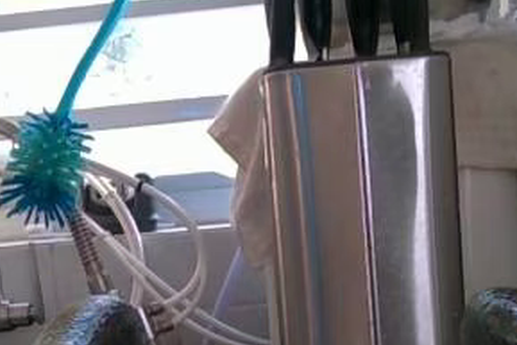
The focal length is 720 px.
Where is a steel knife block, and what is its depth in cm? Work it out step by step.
Pixel: (358, 131)
Edges: (278, 251), (458, 238)
Apparent size = √((458 − 278)² + (251 − 238)²) = 180 px
Physical size ≈ 10.1 cm
Depth = focal length × physical size ÷ apparent size = 720 × 10.1 ÷ 180 = 40.4 cm
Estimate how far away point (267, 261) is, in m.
0.566
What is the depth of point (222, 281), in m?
0.670
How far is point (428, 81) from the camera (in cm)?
38.5
